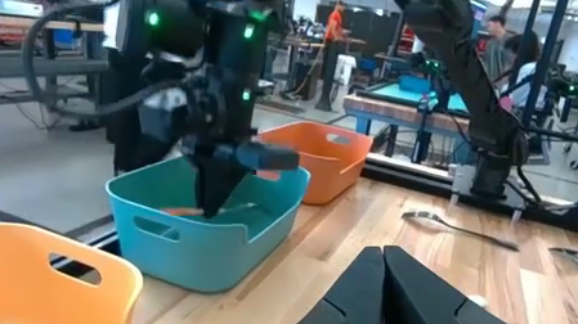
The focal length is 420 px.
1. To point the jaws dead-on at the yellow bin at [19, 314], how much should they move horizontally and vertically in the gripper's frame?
left: 24.6 centimetres and down: 12.8 centimetres
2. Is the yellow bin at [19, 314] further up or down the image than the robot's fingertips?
down
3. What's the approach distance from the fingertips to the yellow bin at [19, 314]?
15.2 centimetres
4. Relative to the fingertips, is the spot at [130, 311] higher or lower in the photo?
lower
